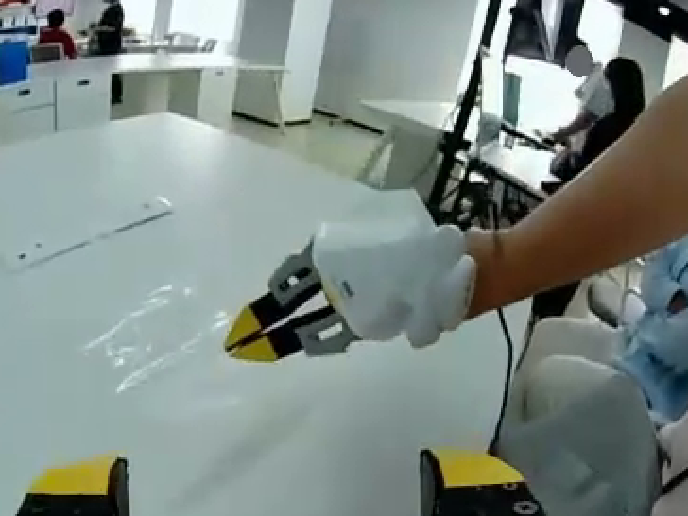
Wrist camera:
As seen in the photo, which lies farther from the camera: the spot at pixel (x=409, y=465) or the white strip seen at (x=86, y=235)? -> white strip seen at (x=86, y=235)
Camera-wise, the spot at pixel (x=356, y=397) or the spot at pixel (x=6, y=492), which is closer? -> spot at pixel (x=6, y=492)
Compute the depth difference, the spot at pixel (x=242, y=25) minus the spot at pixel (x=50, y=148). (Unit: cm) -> 311.0
